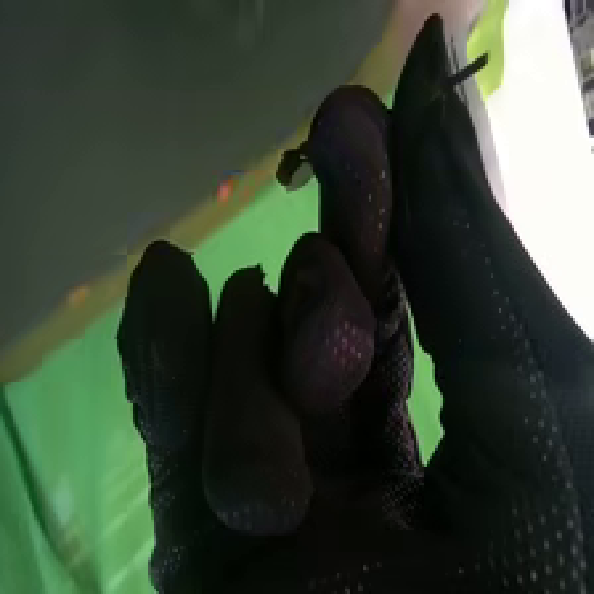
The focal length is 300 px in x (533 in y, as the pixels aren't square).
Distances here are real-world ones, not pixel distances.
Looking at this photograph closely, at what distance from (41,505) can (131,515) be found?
297 mm

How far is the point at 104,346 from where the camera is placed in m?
1.120

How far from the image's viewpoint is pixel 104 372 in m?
1.122

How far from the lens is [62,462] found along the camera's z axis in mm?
1095

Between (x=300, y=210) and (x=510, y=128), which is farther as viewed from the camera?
(x=510, y=128)

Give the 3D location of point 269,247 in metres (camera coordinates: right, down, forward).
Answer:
(-0.121, -0.104, 1.183)

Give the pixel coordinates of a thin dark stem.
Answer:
[470, 70]

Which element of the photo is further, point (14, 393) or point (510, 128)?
point (510, 128)

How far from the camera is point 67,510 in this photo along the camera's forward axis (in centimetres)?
109.9

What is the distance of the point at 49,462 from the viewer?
1086 millimetres

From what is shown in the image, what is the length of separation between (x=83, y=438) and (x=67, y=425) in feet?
0.197

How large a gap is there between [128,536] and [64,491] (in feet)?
0.795

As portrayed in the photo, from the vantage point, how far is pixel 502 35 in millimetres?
2458

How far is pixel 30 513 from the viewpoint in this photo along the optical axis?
107.1 centimetres

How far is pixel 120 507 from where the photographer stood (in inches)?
45.25

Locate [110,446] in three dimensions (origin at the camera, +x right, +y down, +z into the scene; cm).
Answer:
(-72.4, 32.6, 113.4)

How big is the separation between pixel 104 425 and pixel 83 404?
0.280ft
